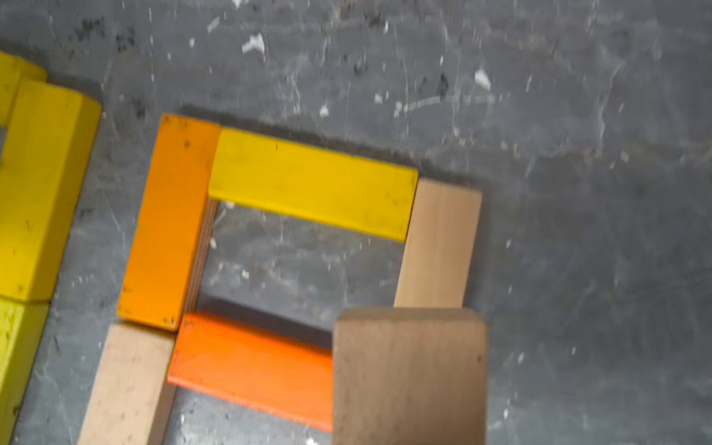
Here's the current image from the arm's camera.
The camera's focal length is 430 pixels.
The image puts point (401,242) at a depth of 0.201 metres.
Out of point (427,297) and point (54,43), the one further from the camera is point (54,43).
The distance of point (289,304) from point (125,335) is about 0.069 metres.
The direct distance between point (427,297) and point (54,43) works out to 0.216 metres.
The distance between the lens and point (417,54) is 0.210 metres.
